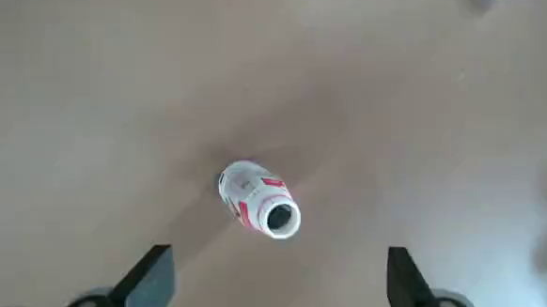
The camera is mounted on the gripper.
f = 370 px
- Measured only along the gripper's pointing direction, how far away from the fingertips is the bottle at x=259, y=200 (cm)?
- 19.4 cm
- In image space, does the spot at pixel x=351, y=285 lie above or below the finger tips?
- below
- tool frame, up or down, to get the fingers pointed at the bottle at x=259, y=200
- down
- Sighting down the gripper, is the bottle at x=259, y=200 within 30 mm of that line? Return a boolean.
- false
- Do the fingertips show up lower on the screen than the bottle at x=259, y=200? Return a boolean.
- true
